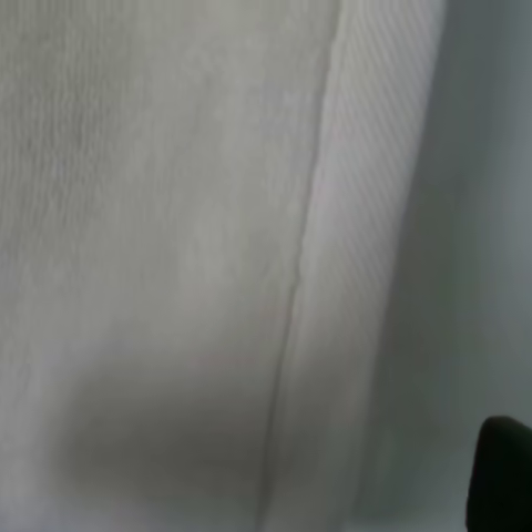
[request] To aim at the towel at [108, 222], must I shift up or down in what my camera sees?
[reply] up
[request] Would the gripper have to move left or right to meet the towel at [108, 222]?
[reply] left
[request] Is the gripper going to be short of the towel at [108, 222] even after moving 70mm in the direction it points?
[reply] no
